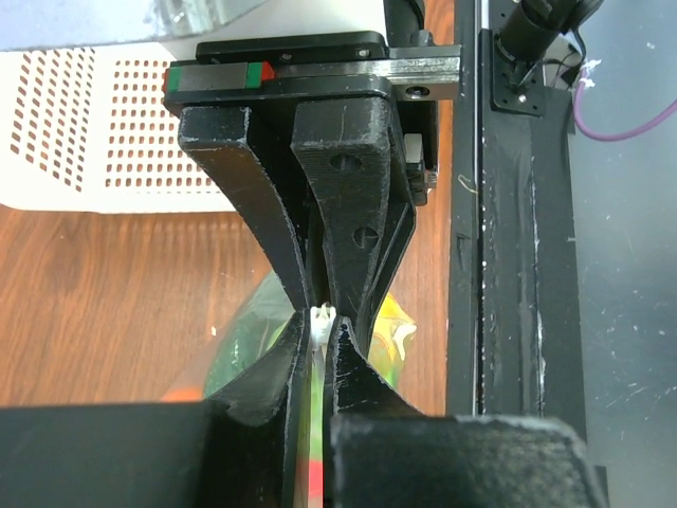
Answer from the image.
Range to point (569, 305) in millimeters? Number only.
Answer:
443
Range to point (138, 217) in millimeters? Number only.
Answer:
399
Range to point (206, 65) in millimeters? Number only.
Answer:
106
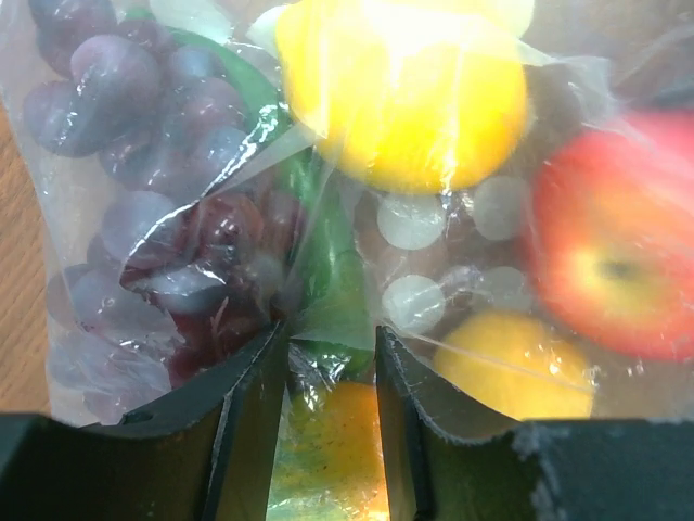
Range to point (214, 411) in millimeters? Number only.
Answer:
74
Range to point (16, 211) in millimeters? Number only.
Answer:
170
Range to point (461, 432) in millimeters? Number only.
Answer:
39
